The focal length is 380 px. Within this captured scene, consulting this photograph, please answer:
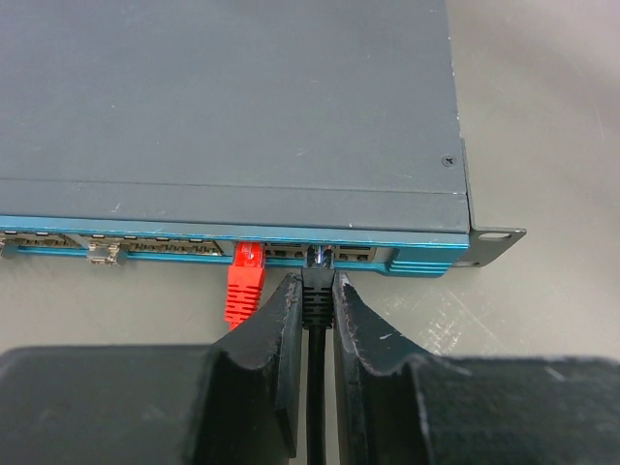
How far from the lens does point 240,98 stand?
16.8 centimetres

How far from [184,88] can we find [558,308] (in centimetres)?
19.6

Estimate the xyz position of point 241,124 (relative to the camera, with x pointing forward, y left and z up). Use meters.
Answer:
(0.162, 0.032, 0.047)

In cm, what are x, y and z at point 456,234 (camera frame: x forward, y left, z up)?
(14.1, -5.3, -0.1)

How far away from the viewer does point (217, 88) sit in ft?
0.560

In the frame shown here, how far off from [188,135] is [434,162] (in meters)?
0.104

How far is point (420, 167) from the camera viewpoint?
0.152 m

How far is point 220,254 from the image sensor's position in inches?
6.43

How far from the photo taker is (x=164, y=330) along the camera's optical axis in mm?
171

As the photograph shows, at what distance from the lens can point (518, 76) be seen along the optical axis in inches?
8.77

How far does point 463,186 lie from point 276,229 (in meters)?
0.075

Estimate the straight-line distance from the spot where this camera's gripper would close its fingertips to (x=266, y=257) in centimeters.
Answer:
2.7

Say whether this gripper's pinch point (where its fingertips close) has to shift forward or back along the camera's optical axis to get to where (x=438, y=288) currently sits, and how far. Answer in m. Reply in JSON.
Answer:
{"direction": "forward", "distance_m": 0.025}

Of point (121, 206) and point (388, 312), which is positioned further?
point (388, 312)

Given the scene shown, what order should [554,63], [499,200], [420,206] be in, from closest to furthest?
1. [420,206]
2. [499,200]
3. [554,63]

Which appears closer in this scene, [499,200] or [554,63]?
[499,200]

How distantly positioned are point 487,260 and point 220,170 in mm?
124

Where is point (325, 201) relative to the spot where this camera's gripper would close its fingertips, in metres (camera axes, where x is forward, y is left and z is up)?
(-0.002, -0.003, 0.032)

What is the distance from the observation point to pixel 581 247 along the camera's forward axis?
180mm

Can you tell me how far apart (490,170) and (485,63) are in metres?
0.077

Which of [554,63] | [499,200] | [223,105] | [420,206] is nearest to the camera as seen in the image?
[420,206]

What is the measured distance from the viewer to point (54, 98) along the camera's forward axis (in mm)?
171

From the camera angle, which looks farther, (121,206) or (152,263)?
(152,263)

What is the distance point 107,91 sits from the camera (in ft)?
0.563

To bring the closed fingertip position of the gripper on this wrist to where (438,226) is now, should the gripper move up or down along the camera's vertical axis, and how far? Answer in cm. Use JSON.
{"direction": "up", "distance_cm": 2.2}

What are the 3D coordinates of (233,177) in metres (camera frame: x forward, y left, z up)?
(0.152, 0.033, 0.022)

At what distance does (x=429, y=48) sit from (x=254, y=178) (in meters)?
0.105
